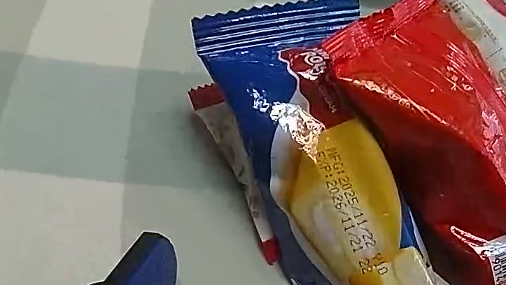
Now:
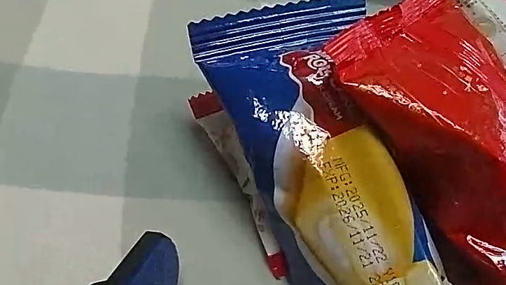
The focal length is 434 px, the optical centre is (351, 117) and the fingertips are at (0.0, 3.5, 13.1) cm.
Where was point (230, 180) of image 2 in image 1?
[226, 171]
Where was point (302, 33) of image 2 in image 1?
[299, 31]
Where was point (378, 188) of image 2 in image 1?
[369, 178]
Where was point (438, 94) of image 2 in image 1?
[426, 92]
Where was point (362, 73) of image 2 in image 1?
[356, 70]
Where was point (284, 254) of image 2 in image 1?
[277, 240]
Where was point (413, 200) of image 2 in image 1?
[402, 191]
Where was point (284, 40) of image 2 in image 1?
[282, 37]
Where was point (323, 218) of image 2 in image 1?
[317, 203]
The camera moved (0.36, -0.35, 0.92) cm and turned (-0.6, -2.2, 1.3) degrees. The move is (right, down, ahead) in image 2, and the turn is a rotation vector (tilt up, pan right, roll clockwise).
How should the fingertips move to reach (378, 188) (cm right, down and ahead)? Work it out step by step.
In image 1: (369, 178)
Lens distortion: small
With the camera's turn undone = (369, 178) rotated by (0.6, 2.2, -1.3) degrees = (387, 173)
Shift in y = 173 - 188 = -15 px
Pixels from centre = 173 - 117 = 56 px
Depth = (focal length · move down - pixels from centre · move ahead) / shift = (434 · (-0.35) - 56 · 0.92) / (-15) = (-151.9 - 51.52) / (-15) = -203.42 / (-15) = 13.6 cm
Right of the camera = (x - centre x) · depth / focal length = (378 - 351) · 13.6 / 434 = 0.8 cm
Down from the camera = (y - centre y) · depth / focal length = (188 - 117) · 13.6 / 434 = 2.2 cm
Offset = (right, down, depth) - fingertips = (0.8, 2.2, 13.6) - (0.0, 3.5, 13.1) = (0.8, -1.3, 0.5) cm
Between the fingers? maybe
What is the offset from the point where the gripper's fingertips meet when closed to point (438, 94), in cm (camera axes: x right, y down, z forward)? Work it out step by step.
In image 1: (426, 92)
Lens distortion: small
With the camera's turn undone = (426, 92) rotated by (0.6, 2.2, -1.3) degrees = (443, 85)
Shift in y = 85 - 94 = -9 px, too small to triangulate
Estimated depth ≈ 14.3 cm
Right of the camera = (x - centre x) · depth / focal length = (438 - 351) · 14.3 / 434 = 2.9 cm
Down from the camera = (y - centre y) · depth / focal length = (94 - 117) · 14.3 / 434 = -0.8 cm
Offset = (right, down, depth) - fingertips = (2.9, -0.8, 14.3) - (0.0, 3.5, 13.1) = (2.9, -4.3, 1.2) cm
Between the fingers? no
